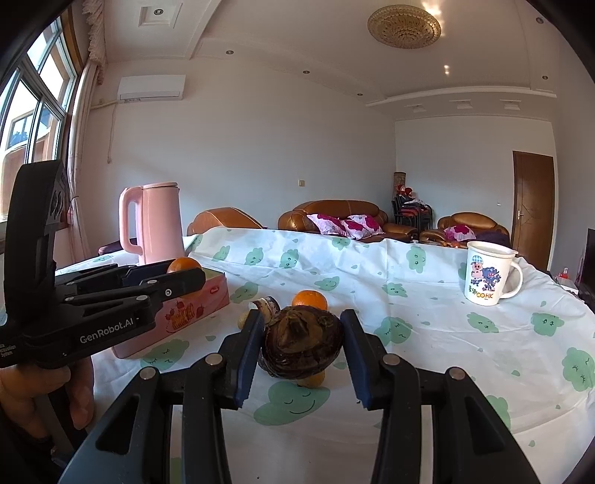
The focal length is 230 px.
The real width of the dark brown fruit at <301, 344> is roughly 3.6 centimeters.
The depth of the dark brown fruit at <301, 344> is 9.7 centimeters.
